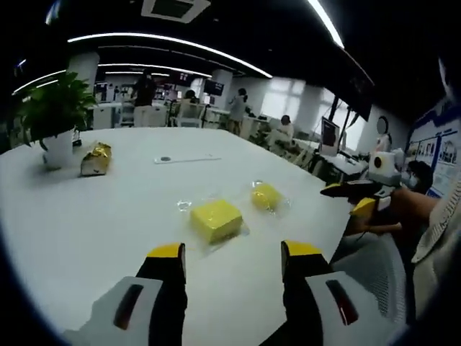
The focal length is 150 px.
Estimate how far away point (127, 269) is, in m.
0.163
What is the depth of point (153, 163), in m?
0.498
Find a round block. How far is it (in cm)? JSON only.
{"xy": [266, 194], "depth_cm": 41.2}
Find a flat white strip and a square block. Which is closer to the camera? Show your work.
Flat white strip: at (187, 158), depth ≈ 59.9 cm
Square block: at (215, 219), depth ≈ 28.1 cm
Comparison: 28.1 < 59.9
Closer: square block
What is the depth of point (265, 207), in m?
0.412
